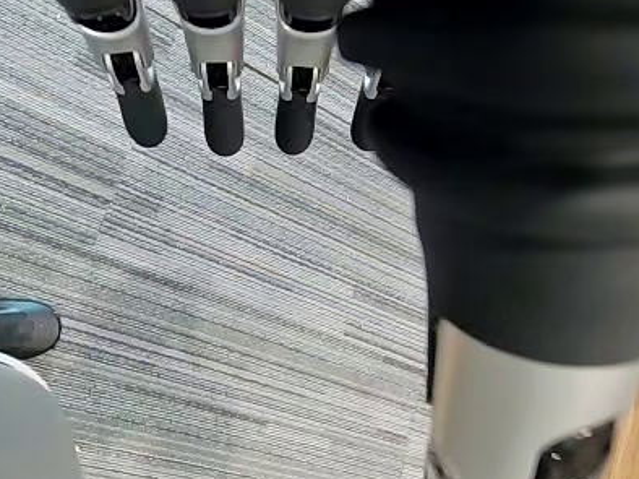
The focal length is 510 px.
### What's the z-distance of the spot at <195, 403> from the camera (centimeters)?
61.4 centimetres

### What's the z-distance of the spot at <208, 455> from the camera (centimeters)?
61.9 centimetres

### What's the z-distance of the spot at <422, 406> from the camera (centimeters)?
80.1 centimetres

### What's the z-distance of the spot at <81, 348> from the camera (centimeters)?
54.9 centimetres

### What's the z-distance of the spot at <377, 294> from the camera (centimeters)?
76.3 centimetres

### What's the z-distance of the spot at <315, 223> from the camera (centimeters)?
71.2 centimetres

